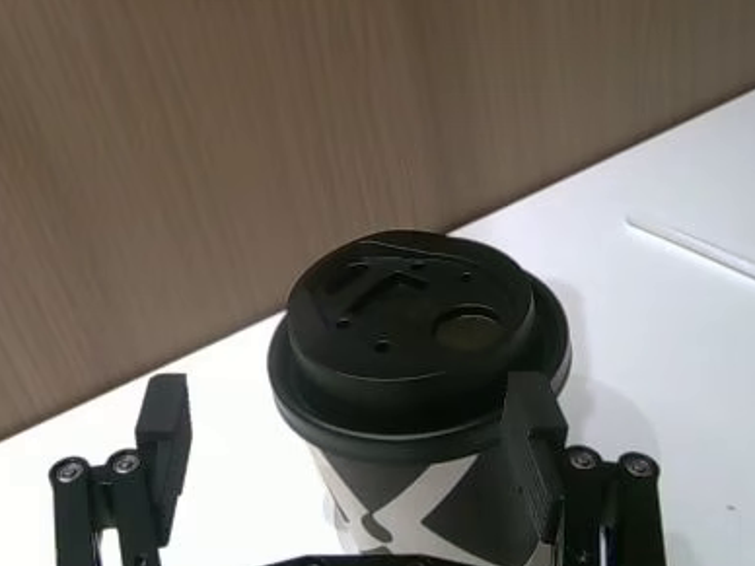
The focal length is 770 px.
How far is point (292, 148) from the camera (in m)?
0.39
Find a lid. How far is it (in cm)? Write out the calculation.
Pixel: (401, 339)
Endpoints: (271, 346), (569, 346)
Span in the image = 569 - 271 = 298 px
Real span ≈ 8.5 cm
Depth = focal length × real span / span in the image = 770 × 8.5 / 298 = 22.0 cm
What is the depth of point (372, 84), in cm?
40.0
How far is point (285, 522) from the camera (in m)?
0.31
